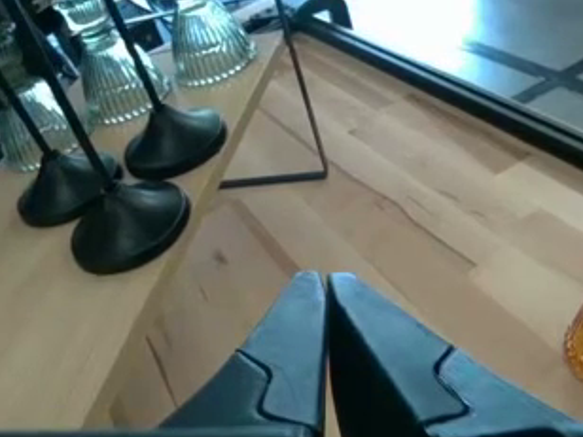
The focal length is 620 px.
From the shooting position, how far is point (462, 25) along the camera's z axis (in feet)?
8.622

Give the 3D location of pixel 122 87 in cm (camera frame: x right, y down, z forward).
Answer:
(-12.4, -9.6, 44.7)

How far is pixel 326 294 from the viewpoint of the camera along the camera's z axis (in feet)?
0.313

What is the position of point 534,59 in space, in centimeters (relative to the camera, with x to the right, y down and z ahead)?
(88.8, -58.2, 225.8)

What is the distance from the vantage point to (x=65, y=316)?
297 mm

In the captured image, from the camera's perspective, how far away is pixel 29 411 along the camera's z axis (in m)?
0.255

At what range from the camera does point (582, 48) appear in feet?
7.335

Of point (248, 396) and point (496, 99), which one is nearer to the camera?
point (248, 396)

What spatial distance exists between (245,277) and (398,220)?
0.133 meters

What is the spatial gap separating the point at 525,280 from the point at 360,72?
37.8 cm

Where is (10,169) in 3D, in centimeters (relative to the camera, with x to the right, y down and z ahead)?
(-20.4, -3.6, 44.1)

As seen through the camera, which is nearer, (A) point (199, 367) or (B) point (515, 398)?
(B) point (515, 398)

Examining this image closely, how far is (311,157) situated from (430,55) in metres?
2.057

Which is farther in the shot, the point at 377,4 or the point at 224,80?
the point at 377,4

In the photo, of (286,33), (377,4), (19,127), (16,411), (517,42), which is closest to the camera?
(16,411)

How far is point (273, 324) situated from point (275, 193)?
50.2 centimetres

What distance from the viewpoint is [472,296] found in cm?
42.6

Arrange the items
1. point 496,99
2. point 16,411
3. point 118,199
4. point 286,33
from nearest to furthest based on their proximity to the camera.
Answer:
point 16,411, point 118,199, point 286,33, point 496,99

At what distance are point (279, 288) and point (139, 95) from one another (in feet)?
0.592

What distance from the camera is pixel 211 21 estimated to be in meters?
0.453

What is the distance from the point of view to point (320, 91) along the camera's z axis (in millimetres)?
715

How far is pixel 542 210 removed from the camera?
46.9cm

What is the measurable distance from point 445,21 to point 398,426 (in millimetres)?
2843
